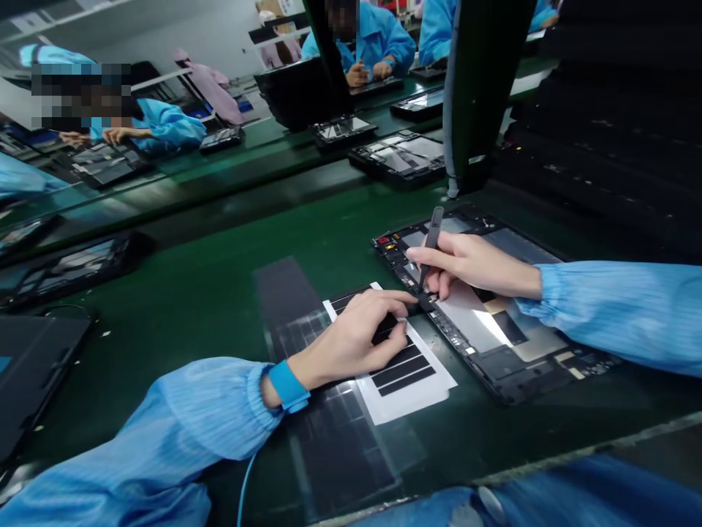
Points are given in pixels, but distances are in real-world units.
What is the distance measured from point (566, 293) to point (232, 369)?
280 millimetres

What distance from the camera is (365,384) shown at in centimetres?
20.5

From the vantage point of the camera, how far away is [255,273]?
1.136 feet

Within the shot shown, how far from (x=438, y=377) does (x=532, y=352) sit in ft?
0.262

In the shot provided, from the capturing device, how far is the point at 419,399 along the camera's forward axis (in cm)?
18.7

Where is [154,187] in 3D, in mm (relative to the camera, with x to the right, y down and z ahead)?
(-758, -387, 906)

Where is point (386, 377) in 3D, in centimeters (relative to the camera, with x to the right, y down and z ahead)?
(3.3, 13.6, 20.4)

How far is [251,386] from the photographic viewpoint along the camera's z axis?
19.2 centimetres

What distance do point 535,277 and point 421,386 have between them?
15.1 cm

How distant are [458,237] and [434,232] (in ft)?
0.085

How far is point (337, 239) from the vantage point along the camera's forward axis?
1.200 ft

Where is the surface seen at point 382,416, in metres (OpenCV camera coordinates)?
(0.027, 0.168, 0.186)

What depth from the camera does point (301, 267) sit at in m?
0.337

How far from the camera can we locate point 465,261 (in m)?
0.182

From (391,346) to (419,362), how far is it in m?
0.039

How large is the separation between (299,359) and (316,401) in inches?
2.28

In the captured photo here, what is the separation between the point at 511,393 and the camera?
0.159 metres

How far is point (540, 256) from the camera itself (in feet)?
0.732
